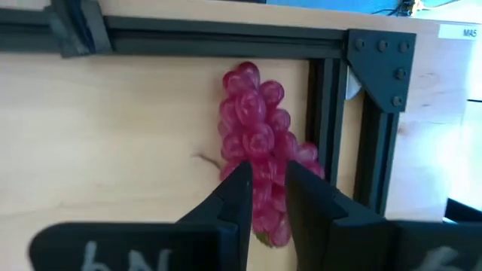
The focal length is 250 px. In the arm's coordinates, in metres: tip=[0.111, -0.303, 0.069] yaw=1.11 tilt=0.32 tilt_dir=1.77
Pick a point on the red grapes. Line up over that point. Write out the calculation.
Red grapes: at (259, 143)
Going straight down, the gripper lands at: (241, 156)
Error right in the picture ≈ 0.009 m
Error up in the picture ≈ 0.009 m
Picture right, in the arm's axes = (cos(yaw), sin(yaw)) = (cos(1.11), sin(1.11)) = (0.445, 0.896)
Picture up, in the arm's axes = (-sin(yaw), cos(yaw)) = (-0.896, 0.445)
Move = error right * picture right + error up * picture up = 0.009 * (0.445, 0.896) + 0.009 * (-0.896, 0.445) = (-0.004, 0.012) m
Target = tip + move = (0.111, -0.303) + (-0.004, 0.012) = (0.107, -0.291) m
Distance to move = sqrt((-0.004)^2 + 0.012^2) = 0.013 m
Lined up already (within 0.02 m)? 0.013 < 0.02, so yes
